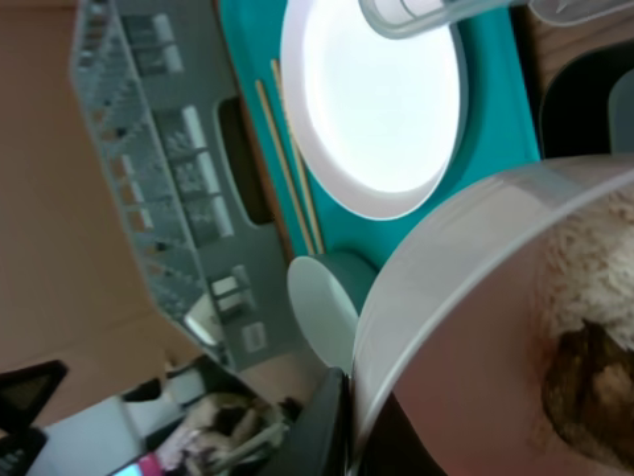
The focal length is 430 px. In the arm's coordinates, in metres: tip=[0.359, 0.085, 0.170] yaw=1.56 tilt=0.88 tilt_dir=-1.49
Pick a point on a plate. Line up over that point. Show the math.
Plate: at (374, 87)
Spot straight below the gripper: (491, 301)
Error right in the image ≈ -0.184 m
Error up in the image ≈ 0.023 m
Image right, in the arm's axes = (cos(yaw), sin(yaw)) = (cos(1.56), sin(1.56)) = (0.011, 1.000)
Image up, in the arm's axes = (-sin(yaw), cos(yaw)) = (-1.000, 0.011)
Move = error right × image right + error up × image up = -0.184 × (0.011, 1.000) + 0.023 × (-1.000, 0.011) = (-0.025, -0.184) m
Goal = tip + move = (0.359, 0.085) + (-0.025, -0.184) = (0.334, -0.099) m
Length of the move = √((-0.025)² + (-0.184)²) = 0.186 m
Already lined up (within 0.02 m)? 0.186 ≥ 0.02, so no
